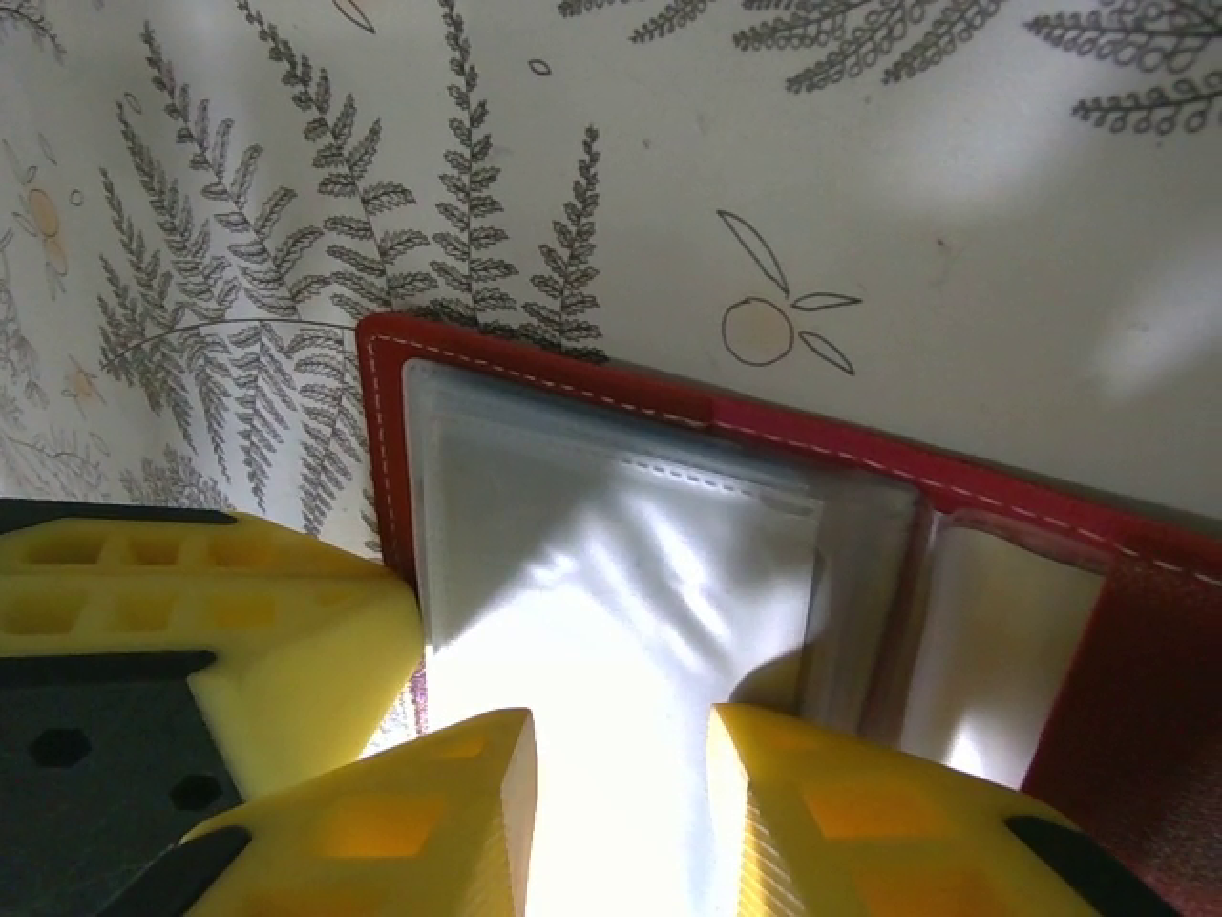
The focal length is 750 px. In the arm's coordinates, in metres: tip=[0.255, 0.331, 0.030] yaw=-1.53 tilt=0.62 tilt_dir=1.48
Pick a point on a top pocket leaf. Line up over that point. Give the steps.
Top pocket leaf: at (611, 575)
Where the gripper would land: (673, 693)
Offset right in the image ≈ -0.010 m
Offset up in the image ≈ 0.015 m
Image right, in the arm's axes = (cos(yaw), sin(yaw)) = (cos(-1.53), sin(-1.53)) = (0.041, -0.999)
Image up, in the arm's axes = (-sin(yaw), cos(yaw)) = (0.999, 0.041)
Move = offset right · image right + offset up · image up = -0.010 · (0.041, -0.999) + 0.015 · (0.999, 0.041) = (0.015, 0.011) m
New position = tip + move = (0.255, 0.331) + (0.015, 0.011) = (0.270, 0.342) m
Distance to move = √(0.015² + 0.011²) = 0.019 m
Lined up before the move (within 0.02 m)? 0.019 < 0.02, so yes
